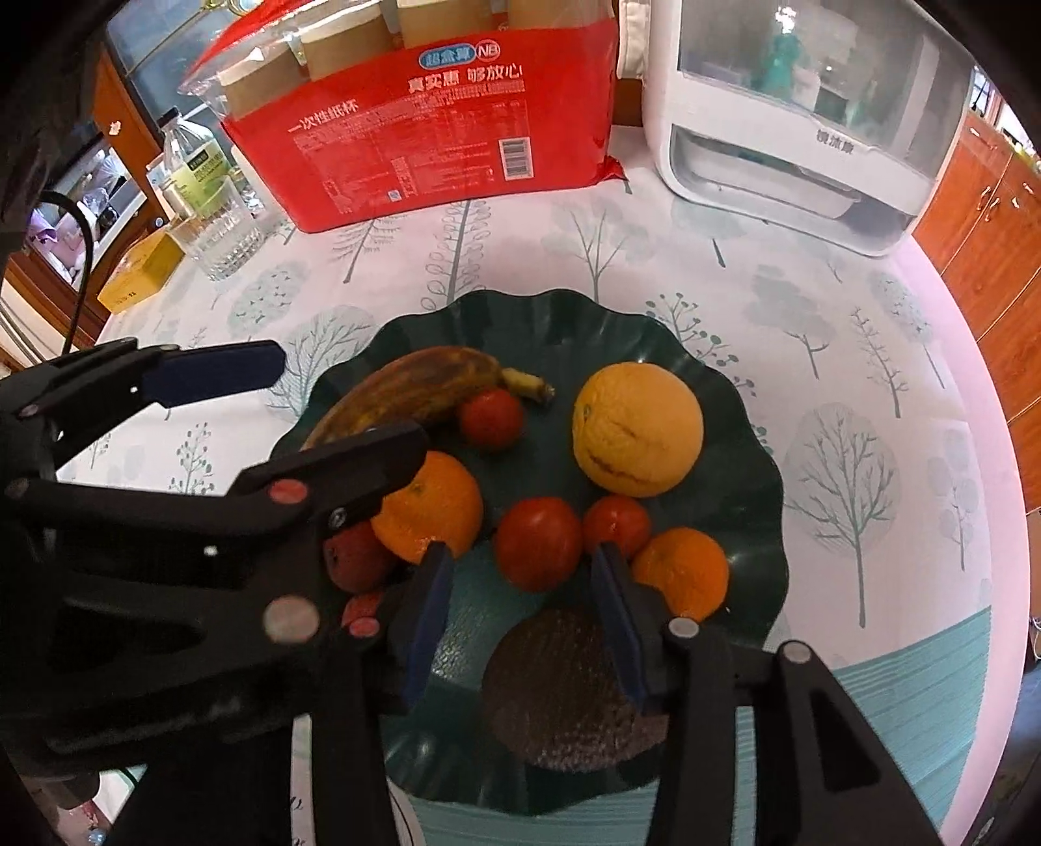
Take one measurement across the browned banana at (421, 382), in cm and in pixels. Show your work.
Real size ≈ 3.4 cm
Edges: (415, 351), (429, 423)
Size in the image = sqrt((429 - 415)^2 + (423 - 351)^2) = 73 px
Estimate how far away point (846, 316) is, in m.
0.204
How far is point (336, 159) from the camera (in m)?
0.212
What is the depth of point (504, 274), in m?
0.238
